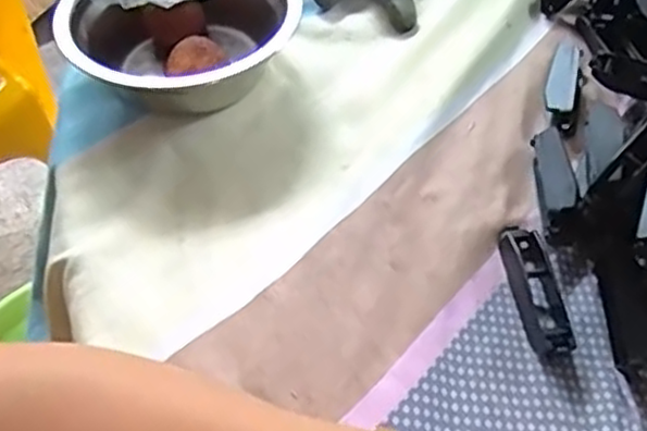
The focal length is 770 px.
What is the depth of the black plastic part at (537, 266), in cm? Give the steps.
Edges: (514, 226), (557, 356)
Real span ≈ 6.5 cm
Span in pixels = √((557 − 514)² + (356 − 226)²) = 137 px
Distance = focal length × real span / span in pixels = 770 × 6.5 / 137 = 36.5 cm
